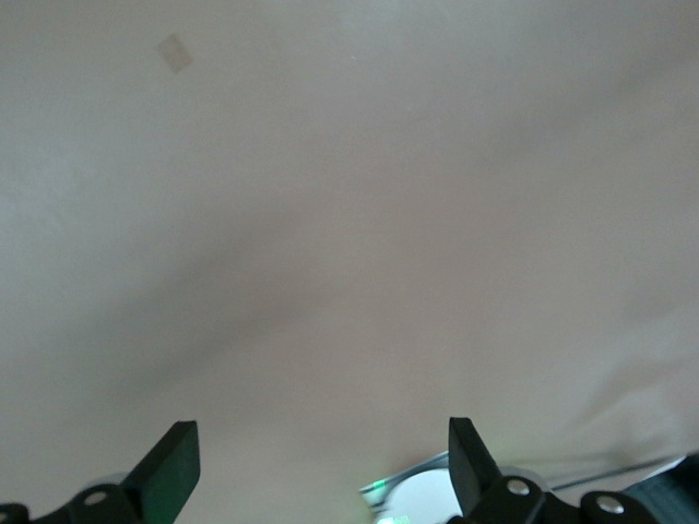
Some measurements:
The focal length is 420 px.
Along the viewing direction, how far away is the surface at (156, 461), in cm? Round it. It's about 12cm away.
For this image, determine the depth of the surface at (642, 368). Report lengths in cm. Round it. Maybe 63cm.
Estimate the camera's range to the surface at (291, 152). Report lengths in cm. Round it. Around 46cm.
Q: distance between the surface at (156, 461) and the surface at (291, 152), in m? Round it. 0.39m or so.
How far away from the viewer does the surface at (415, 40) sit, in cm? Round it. Looks like 43cm.
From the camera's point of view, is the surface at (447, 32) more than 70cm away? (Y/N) N
